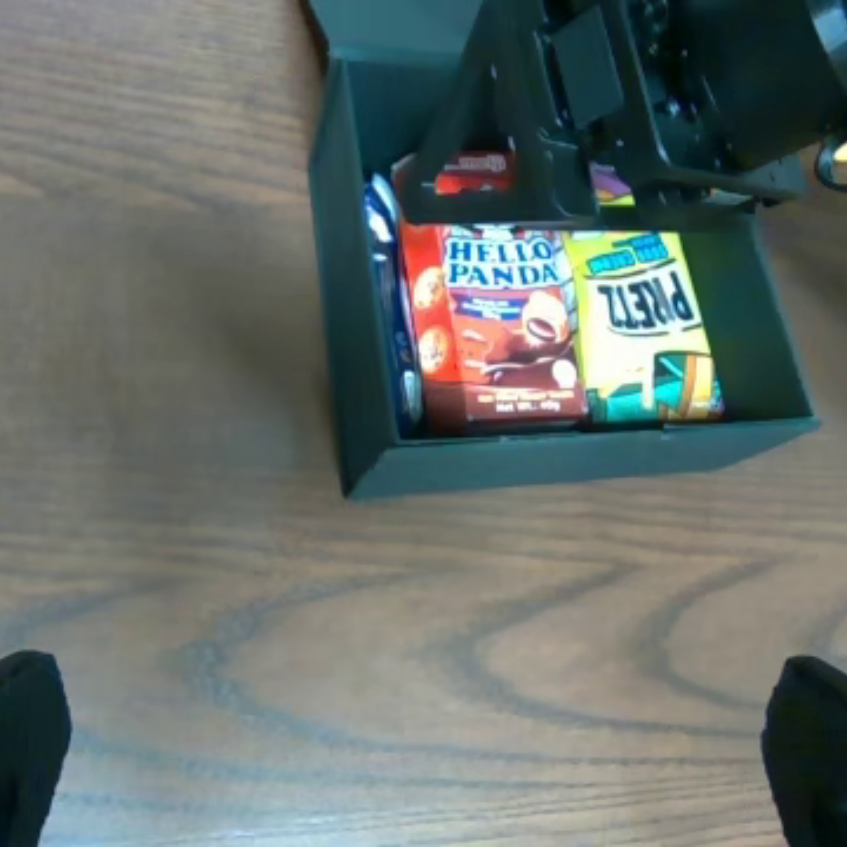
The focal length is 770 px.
approach-axis distance from the fingertips to the lid (millimeters) ... 321
lateral correction for the lid ... left
